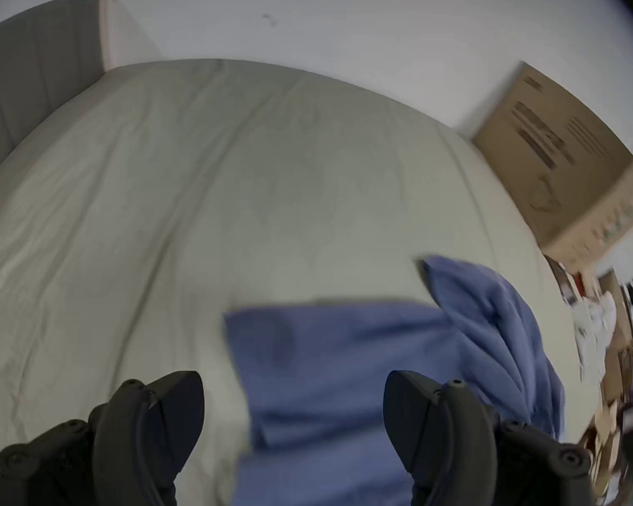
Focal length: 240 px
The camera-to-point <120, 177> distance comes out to 9 inches.
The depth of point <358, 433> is 6 inches.
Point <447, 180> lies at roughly 19 inches from the camera.
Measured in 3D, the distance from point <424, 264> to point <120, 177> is 16 inches.
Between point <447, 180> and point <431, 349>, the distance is 16 inches.
